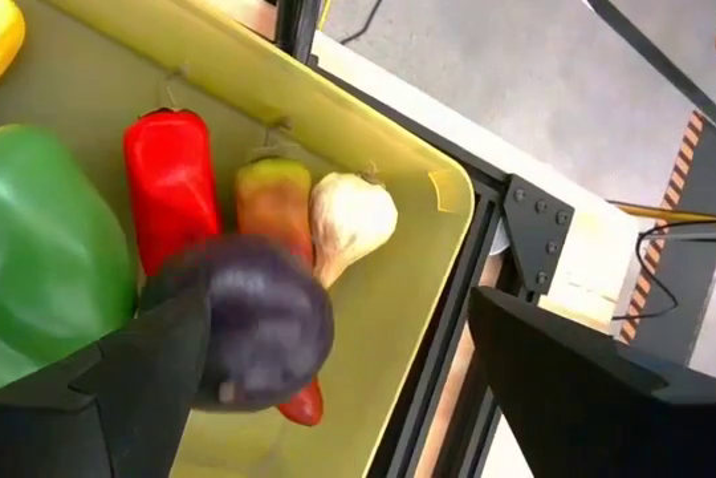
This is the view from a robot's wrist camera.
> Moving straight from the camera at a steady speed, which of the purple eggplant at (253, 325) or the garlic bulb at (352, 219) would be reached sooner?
the purple eggplant
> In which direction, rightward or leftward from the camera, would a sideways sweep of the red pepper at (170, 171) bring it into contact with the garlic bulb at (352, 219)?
rightward
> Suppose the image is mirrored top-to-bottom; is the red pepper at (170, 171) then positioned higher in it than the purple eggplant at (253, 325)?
no
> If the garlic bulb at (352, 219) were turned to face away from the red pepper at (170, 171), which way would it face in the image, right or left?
right
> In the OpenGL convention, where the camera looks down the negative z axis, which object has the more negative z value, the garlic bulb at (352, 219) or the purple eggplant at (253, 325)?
the garlic bulb
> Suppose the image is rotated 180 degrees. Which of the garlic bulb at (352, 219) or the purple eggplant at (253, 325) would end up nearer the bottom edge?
the garlic bulb
